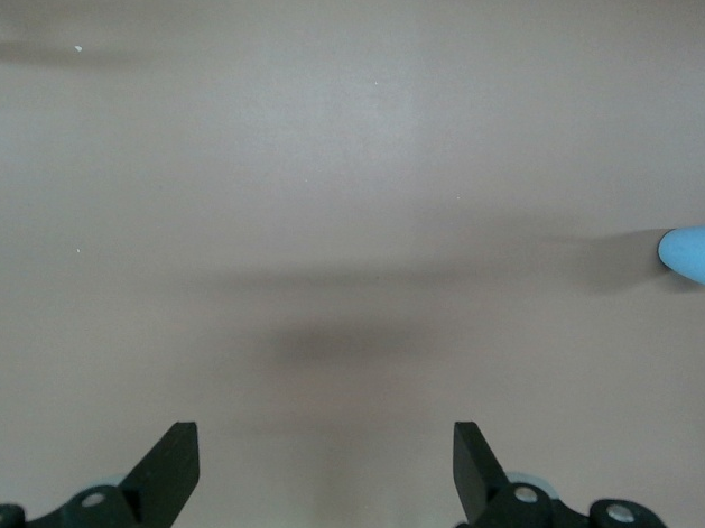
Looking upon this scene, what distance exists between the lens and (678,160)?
54.4 centimetres

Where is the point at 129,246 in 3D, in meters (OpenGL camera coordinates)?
(-0.288, 0.023, -0.558)

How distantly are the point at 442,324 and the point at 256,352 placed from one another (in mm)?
256

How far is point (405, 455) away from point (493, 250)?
0.321 meters

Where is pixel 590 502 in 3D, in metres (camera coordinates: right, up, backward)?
(0.360, -0.362, -0.649)

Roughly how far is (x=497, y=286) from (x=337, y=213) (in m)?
0.232

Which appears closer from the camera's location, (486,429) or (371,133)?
(371,133)

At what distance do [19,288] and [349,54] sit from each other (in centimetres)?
52.0

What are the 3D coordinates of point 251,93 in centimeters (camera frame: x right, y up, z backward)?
(-12.1, 20.4, -52.0)

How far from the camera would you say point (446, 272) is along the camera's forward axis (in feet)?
1.876

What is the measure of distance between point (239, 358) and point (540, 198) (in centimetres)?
45.0

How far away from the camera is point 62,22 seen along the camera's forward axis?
0.501 metres

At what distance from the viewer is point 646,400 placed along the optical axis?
614 mm

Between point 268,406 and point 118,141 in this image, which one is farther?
point 268,406

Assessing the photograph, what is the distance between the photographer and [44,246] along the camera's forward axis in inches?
21.91

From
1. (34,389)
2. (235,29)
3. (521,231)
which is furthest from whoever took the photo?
(34,389)

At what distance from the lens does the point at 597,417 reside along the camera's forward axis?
618 millimetres

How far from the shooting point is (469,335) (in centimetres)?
59.0

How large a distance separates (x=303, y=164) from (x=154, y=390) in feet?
1.230

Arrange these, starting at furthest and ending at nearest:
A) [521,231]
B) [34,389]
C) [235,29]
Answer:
1. [34,389]
2. [521,231]
3. [235,29]

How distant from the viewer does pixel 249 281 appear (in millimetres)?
571

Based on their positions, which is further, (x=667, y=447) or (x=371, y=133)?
(x=667, y=447)

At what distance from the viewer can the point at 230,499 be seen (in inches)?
25.26
